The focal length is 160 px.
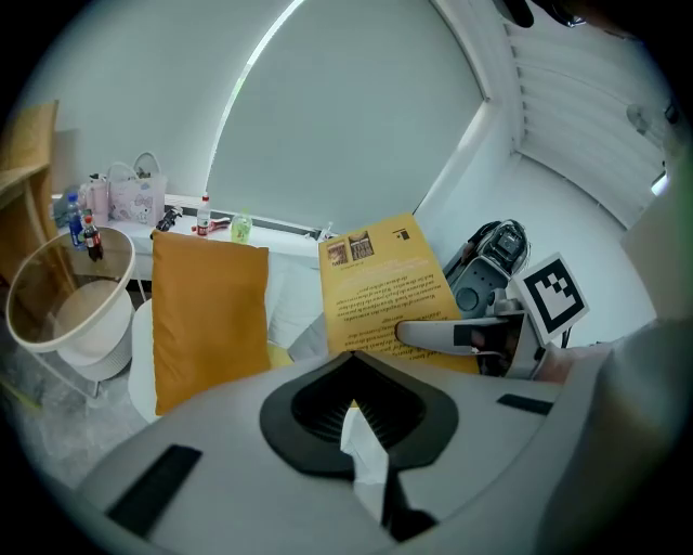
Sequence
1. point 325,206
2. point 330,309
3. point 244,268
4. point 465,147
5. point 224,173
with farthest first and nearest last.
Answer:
1. point 465,147
2. point 325,206
3. point 224,173
4. point 244,268
5. point 330,309

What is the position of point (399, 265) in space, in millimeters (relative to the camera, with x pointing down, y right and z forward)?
(-12, 63, 204)

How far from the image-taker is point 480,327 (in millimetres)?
117

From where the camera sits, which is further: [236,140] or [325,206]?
[325,206]

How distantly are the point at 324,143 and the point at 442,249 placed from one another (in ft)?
6.242

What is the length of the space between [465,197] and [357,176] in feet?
4.607

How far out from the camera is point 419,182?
1.407 m

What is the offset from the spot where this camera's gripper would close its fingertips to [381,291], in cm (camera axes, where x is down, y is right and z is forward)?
(-3.3, 3.1, 8.8)

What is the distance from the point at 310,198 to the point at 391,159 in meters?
0.703

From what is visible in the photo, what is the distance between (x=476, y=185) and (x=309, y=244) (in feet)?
6.799

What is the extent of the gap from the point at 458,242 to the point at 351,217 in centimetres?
170.3

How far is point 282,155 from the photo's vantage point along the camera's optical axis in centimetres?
74.4

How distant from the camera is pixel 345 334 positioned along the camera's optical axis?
188 millimetres

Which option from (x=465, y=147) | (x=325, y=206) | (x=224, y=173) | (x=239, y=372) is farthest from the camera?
(x=465, y=147)

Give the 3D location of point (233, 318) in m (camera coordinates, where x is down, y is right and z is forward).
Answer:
(0.126, -0.336, 0.406)

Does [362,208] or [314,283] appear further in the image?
[362,208]

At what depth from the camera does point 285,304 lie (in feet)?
2.112

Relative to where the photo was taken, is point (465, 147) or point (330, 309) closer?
point (330, 309)

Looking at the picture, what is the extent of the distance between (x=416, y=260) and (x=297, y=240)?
111.3 cm

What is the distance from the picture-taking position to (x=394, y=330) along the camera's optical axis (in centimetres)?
17.0

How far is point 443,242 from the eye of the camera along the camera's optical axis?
192.9 centimetres

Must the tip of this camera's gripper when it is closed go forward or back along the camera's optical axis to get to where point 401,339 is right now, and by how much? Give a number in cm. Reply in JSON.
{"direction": "forward", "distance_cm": 4.8}

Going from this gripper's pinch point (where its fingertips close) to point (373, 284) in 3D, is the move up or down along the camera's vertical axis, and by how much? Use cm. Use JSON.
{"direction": "up", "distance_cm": 4.1}

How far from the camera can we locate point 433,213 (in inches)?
61.88

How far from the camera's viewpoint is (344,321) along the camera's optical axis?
0.642 feet

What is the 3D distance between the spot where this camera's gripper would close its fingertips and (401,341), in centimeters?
6.8

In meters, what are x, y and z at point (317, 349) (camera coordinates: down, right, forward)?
(0.311, -0.132, 0.633)
